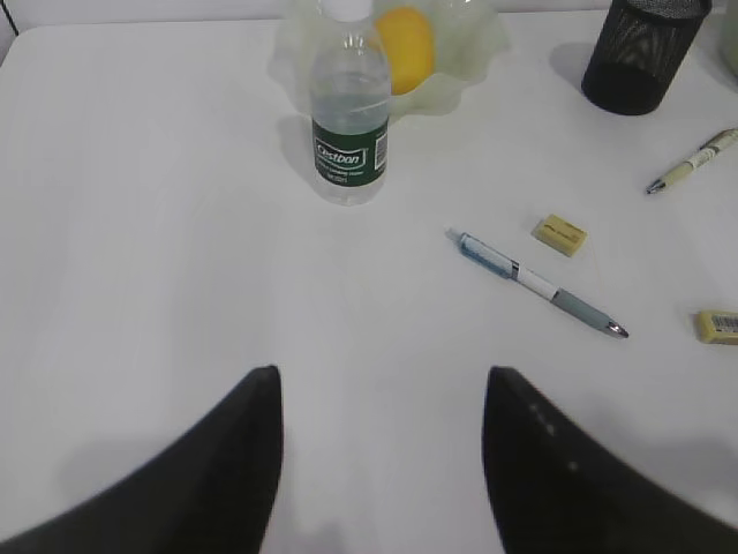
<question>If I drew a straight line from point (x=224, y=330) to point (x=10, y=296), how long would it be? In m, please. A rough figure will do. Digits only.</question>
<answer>0.16</answer>
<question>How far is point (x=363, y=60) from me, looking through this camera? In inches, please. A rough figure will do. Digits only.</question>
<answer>15</answer>
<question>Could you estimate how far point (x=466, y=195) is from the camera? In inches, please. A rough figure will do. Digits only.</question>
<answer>19</answer>
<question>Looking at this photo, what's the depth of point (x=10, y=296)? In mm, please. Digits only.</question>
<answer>410</answer>
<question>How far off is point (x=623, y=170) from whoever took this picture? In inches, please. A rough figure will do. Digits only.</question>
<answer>20</answer>
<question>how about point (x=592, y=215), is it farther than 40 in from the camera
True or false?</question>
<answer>false</answer>
